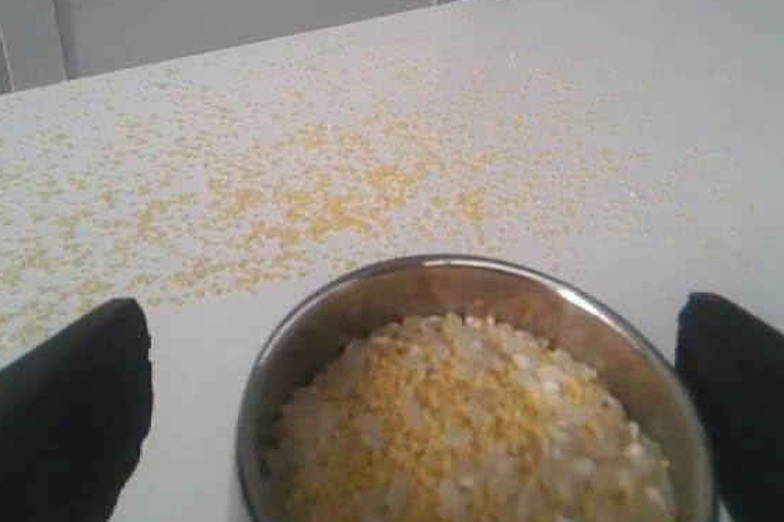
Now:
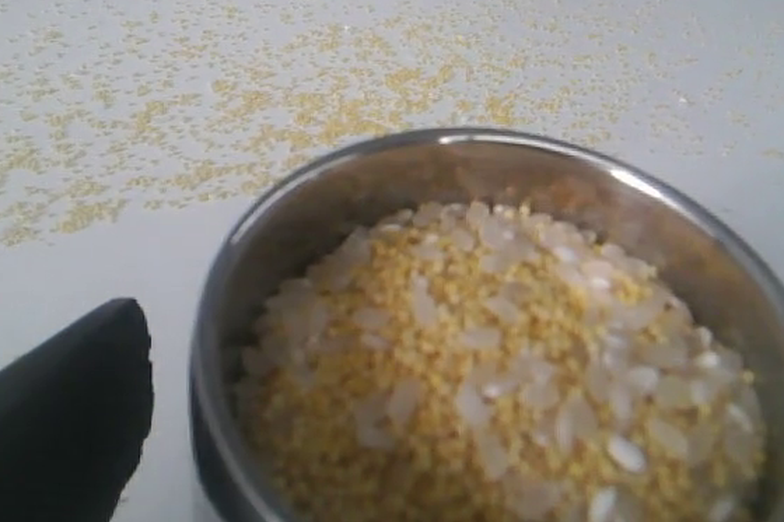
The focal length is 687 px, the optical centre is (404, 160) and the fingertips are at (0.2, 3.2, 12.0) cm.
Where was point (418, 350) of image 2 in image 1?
[408, 449]
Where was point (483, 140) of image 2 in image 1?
[459, 264]
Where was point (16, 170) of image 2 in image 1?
[28, 269]
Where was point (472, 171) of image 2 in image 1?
[447, 286]
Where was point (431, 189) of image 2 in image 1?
[413, 303]
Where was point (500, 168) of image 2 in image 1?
[470, 284]
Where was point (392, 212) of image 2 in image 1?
[382, 324]
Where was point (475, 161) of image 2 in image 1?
[449, 279]
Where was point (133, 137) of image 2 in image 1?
[135, 236]
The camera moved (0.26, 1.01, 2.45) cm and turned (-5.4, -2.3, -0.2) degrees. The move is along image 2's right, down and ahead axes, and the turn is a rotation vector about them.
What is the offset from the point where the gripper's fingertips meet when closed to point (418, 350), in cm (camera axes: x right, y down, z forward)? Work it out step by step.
Same point in image 1: (408, 449)
Lens distortion: small, but the point shifts too little to triangulate reliably
Depth by eye: about 8.0 cm
Right of the camera = (x - centre x) * depth / focal length = (418 - 404) * 8.0 / 687 = 0.2 cm
Down from the camera = (y - centre y) * depth / focal length = (350 - 160) * 8.0 / 687 = 2.2 cm
From the fingertips = (right, down, depth) - fingertips = (0.2, 2.2, 8.0) - (0.2, 3.2, 12.0) = (0.0, -1.0, -4.0) cm
Between the fingers? no
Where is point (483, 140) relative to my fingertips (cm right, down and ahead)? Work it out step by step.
Same point in image 1: (459, 264)
Lens distortion: small
Without the rotation = (459, 264) rotated by (5.4, 2.3, 0.2) degrees = (486, 199)
Parallax in y = 199 - 140 = 59 px
Pixels from centre = 199 - 160 = 39 px
Depth = (focal length * move down - pixels from centre * move ahead) / parallax = (687 * 1.01 - 39 * 2.45) / 59 = (693.87 - 95.55) / 59 = 598.32 / 59 = 10.1 cm
Right of the camera = (x - centre x) * depth / focal length = (483 - 404) * 10.1 / 687 = 1.2 cm
Down from the camera = (y - centre y) * depth / focal length = (140 - 160) * 10.1 / 687 = -0.3 cm
From the fingertips = (right, down, depth) - fingertips = (1.2, -0.3, 10.1) - (0.2, 3.2, 12.0) = (1.0, -3.5, -1.9) cm
Between the fingers? no
